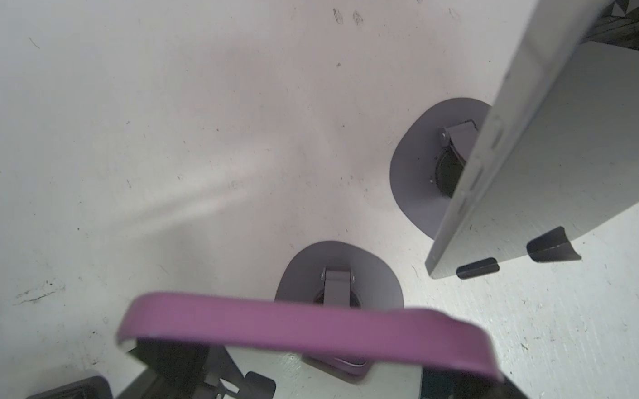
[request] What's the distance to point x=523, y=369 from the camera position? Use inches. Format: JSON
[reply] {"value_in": 8}
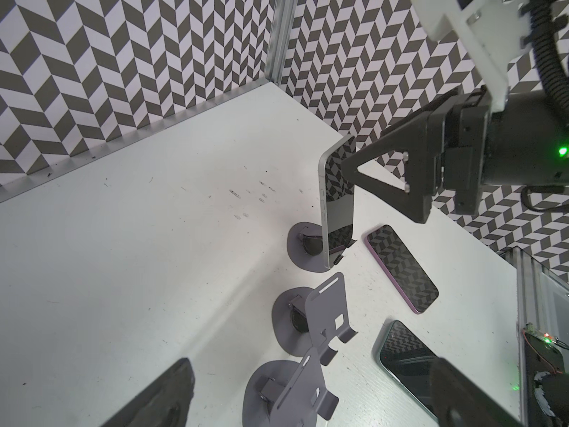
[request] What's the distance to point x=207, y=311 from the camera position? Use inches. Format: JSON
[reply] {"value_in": 11}
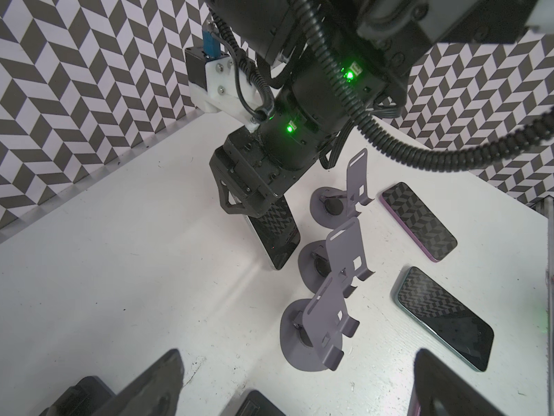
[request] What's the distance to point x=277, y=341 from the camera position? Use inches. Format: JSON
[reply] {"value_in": 11}
